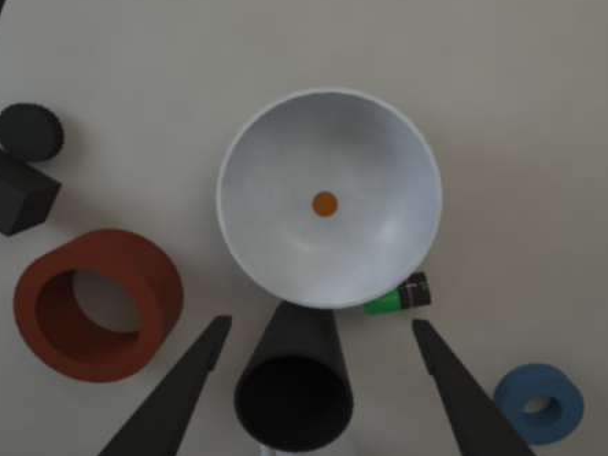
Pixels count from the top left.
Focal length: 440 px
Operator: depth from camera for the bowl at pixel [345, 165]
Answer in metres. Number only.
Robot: 0.322
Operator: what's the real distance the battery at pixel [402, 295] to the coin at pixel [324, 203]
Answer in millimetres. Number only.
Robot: 91
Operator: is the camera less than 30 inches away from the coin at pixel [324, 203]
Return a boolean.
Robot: True
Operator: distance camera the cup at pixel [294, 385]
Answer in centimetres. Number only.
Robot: 32.3
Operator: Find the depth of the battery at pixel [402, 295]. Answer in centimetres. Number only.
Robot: 32.4
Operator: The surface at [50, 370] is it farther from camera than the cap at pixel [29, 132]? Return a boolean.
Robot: True
